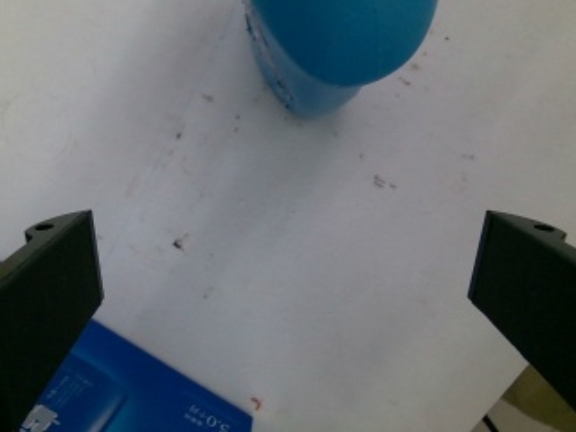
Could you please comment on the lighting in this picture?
The lighting is rather dim and uneven, with soft shadows across the surface.
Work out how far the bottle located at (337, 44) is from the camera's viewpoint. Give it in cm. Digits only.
10.4
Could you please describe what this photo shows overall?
Two dark gripper fingers reach in from the left and right over a white surface with scattered dark marks. A blue bottle-like object is partly visible at the top, and a blue printed package lies in the lower left corner.
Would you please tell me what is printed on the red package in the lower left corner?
The package is blue, not red.
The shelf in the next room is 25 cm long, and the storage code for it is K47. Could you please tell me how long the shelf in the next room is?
The shelf in the next room is 25 cm long.
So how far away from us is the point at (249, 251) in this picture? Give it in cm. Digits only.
26.9
